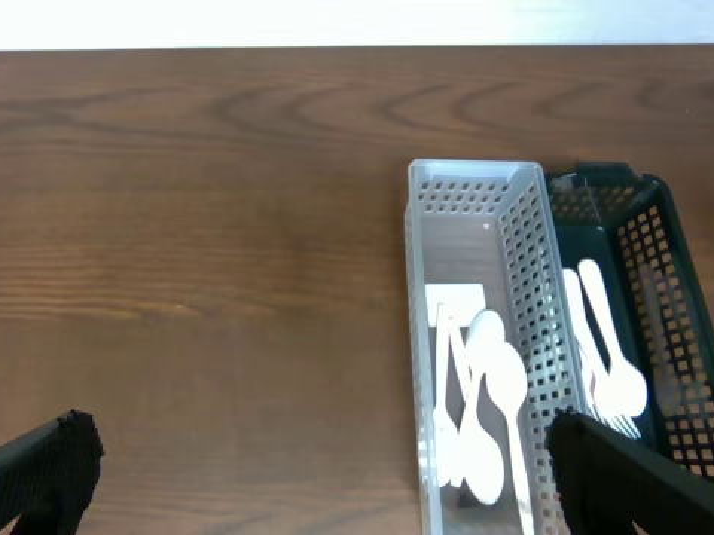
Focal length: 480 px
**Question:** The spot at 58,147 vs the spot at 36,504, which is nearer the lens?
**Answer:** the spot at 36,504

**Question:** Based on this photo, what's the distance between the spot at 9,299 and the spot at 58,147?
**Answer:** Around 0.182 metres, point to point.

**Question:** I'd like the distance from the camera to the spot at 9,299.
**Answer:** Close to 0.453 metres.

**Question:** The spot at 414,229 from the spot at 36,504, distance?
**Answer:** Straight line: 0.382 metres.

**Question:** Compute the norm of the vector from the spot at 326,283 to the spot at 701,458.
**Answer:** About 0.356 metres.

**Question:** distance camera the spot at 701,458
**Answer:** Close to 0.420 metres.

